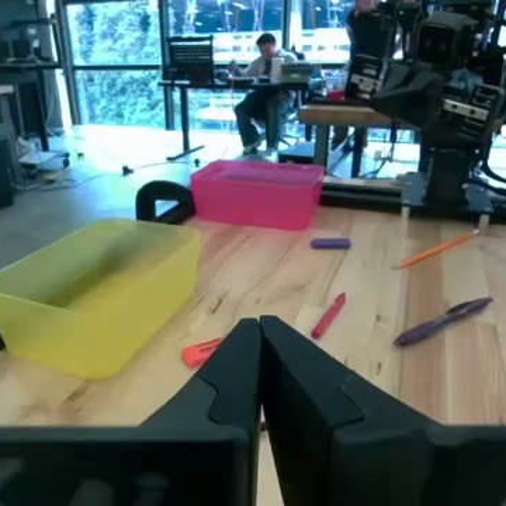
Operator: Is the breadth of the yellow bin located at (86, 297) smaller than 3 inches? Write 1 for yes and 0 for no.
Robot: 0
